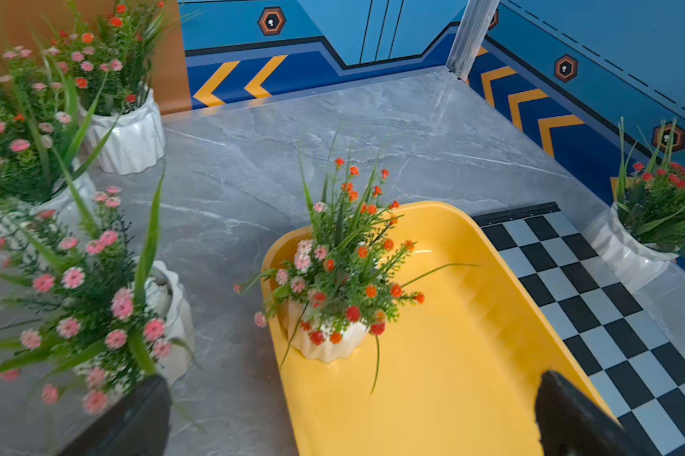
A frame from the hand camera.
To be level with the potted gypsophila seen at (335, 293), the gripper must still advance 13.1 cm.
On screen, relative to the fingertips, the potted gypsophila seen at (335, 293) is higher.
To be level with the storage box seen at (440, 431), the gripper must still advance 14.8 cm.
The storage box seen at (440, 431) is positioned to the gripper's right.
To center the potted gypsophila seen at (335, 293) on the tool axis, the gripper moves 1.4 cm left and 9.0 cm down.
